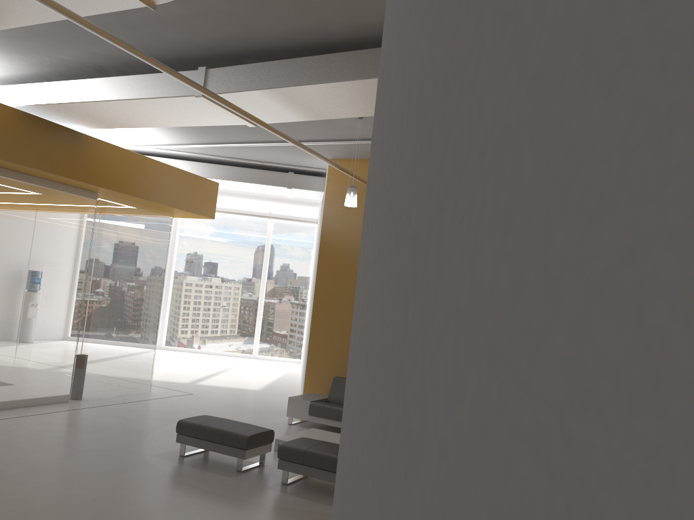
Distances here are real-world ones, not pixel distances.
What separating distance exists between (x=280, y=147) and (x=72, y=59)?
3811mm

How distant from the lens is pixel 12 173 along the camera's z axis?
323 inches

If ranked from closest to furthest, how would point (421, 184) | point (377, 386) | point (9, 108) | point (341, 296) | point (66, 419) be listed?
point (421, 184)
point (377, 386)
point (9, 108)
point (66, 419)
point (341, 296)

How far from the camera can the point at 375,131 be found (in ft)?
8.08

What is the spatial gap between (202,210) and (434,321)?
1049 centimetres

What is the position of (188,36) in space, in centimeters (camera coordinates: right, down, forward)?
(-162, -229, 616)

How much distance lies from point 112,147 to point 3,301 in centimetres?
269

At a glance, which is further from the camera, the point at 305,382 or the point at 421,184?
the point at 305,382

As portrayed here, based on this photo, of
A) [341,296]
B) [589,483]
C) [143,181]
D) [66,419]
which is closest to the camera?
[589,483]

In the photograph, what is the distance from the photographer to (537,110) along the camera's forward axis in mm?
633

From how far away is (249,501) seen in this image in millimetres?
5691

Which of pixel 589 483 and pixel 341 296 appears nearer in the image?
pixel 589 483

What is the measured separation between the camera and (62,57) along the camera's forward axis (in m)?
7.15

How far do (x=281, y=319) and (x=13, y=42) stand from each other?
12.6 meters

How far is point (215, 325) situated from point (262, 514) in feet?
43.8

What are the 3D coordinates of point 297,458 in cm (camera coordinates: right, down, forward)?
(-51, 206, 622)

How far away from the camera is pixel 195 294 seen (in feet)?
60.2

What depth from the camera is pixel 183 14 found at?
223 inches

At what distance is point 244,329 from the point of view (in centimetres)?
1839

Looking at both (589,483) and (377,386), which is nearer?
(589,483)

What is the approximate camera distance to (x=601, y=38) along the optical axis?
1.65 ft

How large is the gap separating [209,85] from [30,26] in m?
1.97

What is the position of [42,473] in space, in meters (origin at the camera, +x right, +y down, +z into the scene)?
(-2.97, 2.08, 5.85)
